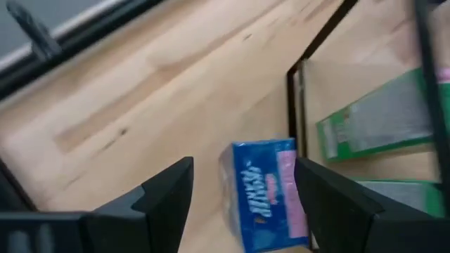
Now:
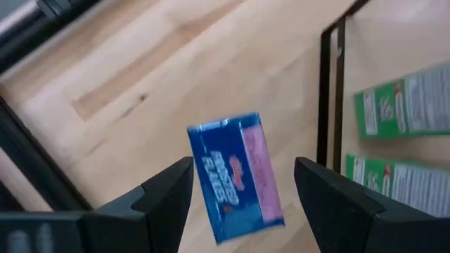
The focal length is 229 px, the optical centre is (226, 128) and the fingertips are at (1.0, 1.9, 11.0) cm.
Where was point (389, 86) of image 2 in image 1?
[339, 113]
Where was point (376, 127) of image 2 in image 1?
[336, 150]
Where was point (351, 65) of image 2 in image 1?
[310, 98]
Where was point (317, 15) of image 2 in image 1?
[281, 59]
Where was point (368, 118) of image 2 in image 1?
[329, 143]
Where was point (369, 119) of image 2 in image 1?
[329, 143]
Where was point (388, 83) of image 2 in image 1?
[338, 110]
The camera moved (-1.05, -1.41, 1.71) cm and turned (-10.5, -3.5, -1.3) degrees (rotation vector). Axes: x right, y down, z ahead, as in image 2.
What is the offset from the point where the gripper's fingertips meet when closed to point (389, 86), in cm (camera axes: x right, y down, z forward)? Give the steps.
In image 1: (339, 113)
Lens distortion: small
Corrected for the turn = (339, 113) rotated by (10.5, 3.5, 1.3) degrees = (361, 72)
Disparity in x = 361 - 389 = -28 px
Pixels from centre = 361 - 226 = 135 px
Depth = (focal length * move right - pixels from centre * move ahead) / disparity = (229 * (-1.05) - 135 * 1.71) / (-28) = (-240.45 - 230.85) / (-28) = -471.3 / (-28) = 16.8 cm
Right of the camera = (x - centre x) * depth / focal length = (389 - 226) * 16.8 / 229 = 12.0 cm
Down from the camera = (y - centre y) * depth / focal length = (86 - 128) * 16.8 / 229 = -3.1 cm
Offset = (right, down, depth) - fingertips = (12.0, -3.1, 16.8) - (1.0, 1.9, 11.0) = (11.0, -5.0, 5.8) cm
If I closed now, would that point be between the fingertips? no
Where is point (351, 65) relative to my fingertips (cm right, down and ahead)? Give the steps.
In image 1: (310, 98)
Lens distortion: small
Corrected for the turn = (310, 98) rotated by (10.5, 3.5, 1.3) degrees = (331, 55)
Disparity in x = 331 - 351 = -20 px
Pixels from centre = 331 - 226 = 105 px
Depth = (focal length * move right - pixels from centre * move ahead) / disparity = (229 * (-1.05) - 105 * 1.71) / (-20) = (-240.45 - 179.55) / (-20) = -420 / (-20) = 21.0 cm
Right of the camera = (x - centre x) * depth / focal length = (351 - 226) * 21.0 / 229 = 11.5 cm
Down from the camera = (y - centre y) * depth / focal length = (65 - 128) * 21.0 / 229 = -5.8 cm
Offset = (right, down, depth) - fingertips = (11.5, -5.8, 21.0) - (1.0, 1.9, 11.0) = (10.5, -7.7, 10.0) cm
If I closed now, would that point be between the fingertips? no
